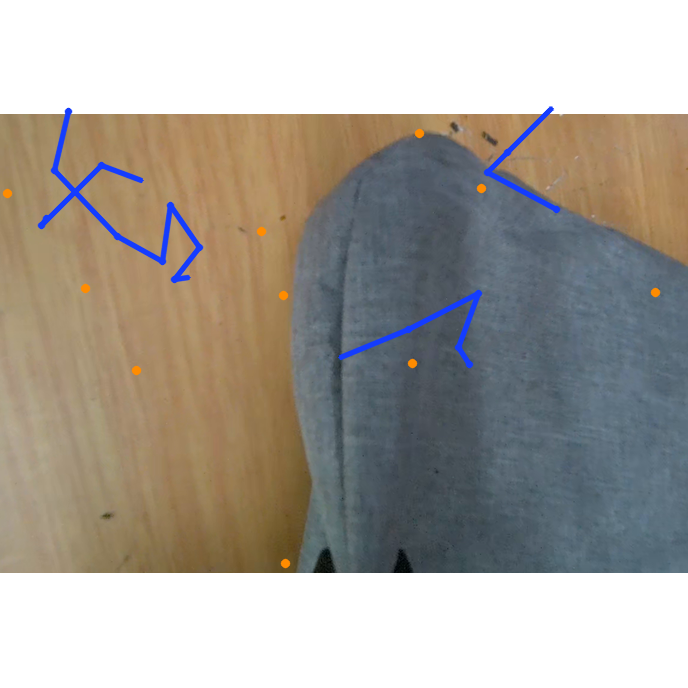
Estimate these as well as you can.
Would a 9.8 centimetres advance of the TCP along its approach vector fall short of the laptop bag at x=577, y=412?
no
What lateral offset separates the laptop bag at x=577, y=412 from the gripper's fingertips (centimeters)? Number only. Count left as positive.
-7.2
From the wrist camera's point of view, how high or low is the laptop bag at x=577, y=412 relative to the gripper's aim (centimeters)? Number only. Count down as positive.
-1.1
